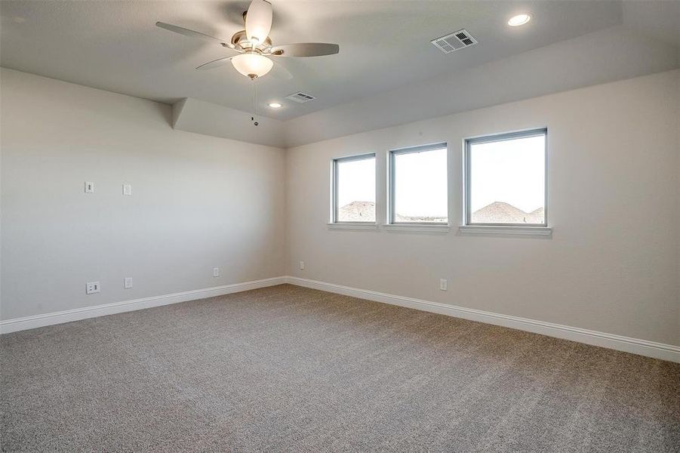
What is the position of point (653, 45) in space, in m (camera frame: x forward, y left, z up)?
(2.67, -2.43, 1.40)

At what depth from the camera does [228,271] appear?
17.7ft

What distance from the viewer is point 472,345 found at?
3.20 meters

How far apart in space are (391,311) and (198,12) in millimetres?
3623

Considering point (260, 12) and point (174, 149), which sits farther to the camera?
point (174, 149)

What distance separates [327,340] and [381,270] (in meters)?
1.76

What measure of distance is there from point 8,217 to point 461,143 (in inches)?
195

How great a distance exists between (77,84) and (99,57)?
1029mm

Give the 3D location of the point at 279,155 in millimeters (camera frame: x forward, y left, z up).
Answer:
(6121, 1070, 1264)

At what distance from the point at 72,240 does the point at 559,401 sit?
4.89 m

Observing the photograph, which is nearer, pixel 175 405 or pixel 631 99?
pixel 175 405

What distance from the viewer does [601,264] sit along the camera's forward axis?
3.17 m

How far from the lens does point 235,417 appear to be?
2043mm

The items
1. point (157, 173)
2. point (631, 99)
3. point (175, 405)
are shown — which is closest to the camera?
point (175, 405)

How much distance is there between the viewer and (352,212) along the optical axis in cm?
541

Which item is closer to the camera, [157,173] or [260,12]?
[260,12]

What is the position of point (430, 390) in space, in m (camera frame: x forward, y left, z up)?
(2.37, -0.62, -1.13)

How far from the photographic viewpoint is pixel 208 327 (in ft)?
12.2

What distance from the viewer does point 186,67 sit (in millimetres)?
3467

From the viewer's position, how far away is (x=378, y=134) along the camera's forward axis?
16.1 feet

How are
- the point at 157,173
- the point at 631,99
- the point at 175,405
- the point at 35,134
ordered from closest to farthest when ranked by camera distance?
the point at 175,405
the point at 631,99
the point at 35,134
the point at 157,173

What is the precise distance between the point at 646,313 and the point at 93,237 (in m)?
5.70

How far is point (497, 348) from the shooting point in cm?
311
